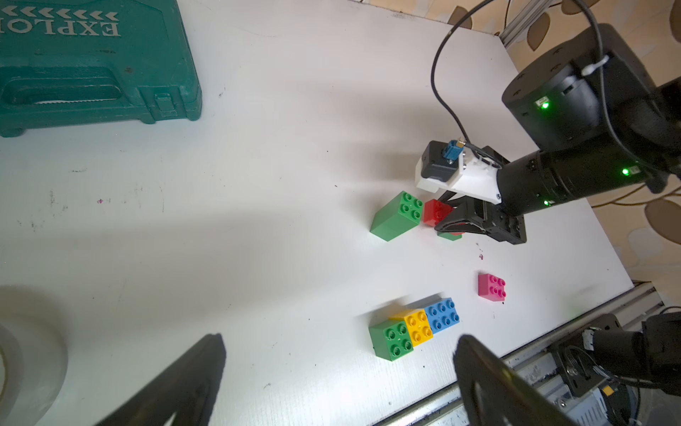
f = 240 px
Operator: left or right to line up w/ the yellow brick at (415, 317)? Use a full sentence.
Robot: The yellow brick at (415, 317) is positioned to the gripper's right.
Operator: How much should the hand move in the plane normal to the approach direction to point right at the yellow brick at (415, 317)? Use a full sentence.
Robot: The gripper should go 90 millimeters to the right and 142 millimeters down.
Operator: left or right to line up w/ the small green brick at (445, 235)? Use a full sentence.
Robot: The small green brick at (445, 235) is positioned to the gripper's right.
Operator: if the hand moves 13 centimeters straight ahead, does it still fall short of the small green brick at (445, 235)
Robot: Yes
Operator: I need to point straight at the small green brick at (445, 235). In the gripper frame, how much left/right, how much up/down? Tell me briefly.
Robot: Move 168 millimeters to the right and 112 millimeters down.
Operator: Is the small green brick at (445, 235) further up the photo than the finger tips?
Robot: Yes.
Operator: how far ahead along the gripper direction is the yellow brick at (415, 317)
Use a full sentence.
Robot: Only counting the approach direction, the yellow brick at (415, 317) is forward of the fingertip plane by 137 millimeters.
